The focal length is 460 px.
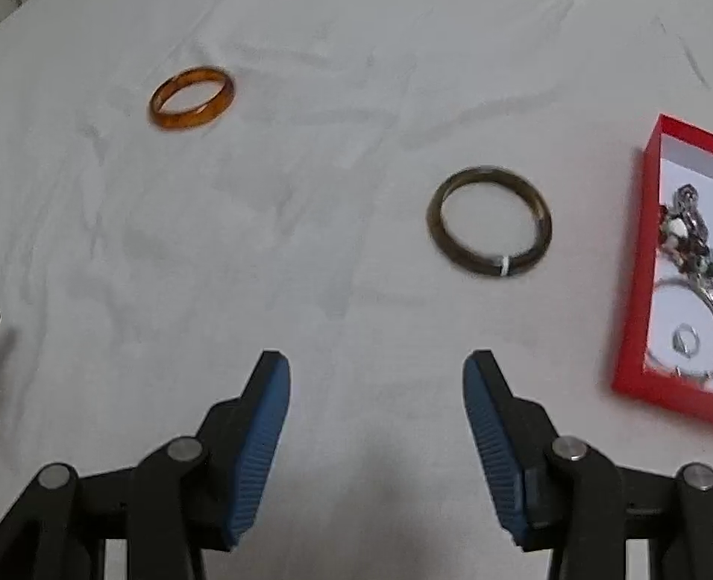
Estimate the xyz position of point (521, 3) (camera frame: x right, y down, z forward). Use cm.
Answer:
(18.0, -31.1, 40.6)

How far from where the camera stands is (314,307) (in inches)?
9.61

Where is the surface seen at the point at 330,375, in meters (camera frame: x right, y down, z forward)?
(-0.013, 0.042, 0.226)

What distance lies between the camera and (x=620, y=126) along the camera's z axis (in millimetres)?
305

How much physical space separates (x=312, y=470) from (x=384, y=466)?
34 millimetres

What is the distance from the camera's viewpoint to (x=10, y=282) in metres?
0.26

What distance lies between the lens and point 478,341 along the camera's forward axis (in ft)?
0.75

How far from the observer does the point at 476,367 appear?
0.11 meters

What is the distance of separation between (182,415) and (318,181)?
16.4 cm

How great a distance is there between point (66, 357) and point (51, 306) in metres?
0.04

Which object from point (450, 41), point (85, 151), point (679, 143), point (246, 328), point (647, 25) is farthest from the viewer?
point (647, 25)

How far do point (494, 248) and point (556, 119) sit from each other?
13.8 cm

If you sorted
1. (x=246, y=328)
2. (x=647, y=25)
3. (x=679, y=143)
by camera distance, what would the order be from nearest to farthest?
(x=246, y=328)
(x=679, y=143)
(x=647, y=25)

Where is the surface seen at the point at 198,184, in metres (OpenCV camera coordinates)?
(-0.107, -0.069, 0.291)

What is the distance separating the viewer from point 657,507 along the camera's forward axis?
0.208 ft

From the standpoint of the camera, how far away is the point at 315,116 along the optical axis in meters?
0.32

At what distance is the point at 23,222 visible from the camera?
287mm

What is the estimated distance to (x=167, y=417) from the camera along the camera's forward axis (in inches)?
8.54

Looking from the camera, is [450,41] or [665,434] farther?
[450,41]

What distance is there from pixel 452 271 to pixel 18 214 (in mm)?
331

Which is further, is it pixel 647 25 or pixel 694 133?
pixel 647 25

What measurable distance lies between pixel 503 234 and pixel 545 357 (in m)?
0.08

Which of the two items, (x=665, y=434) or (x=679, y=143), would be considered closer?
(x=665, y=434)
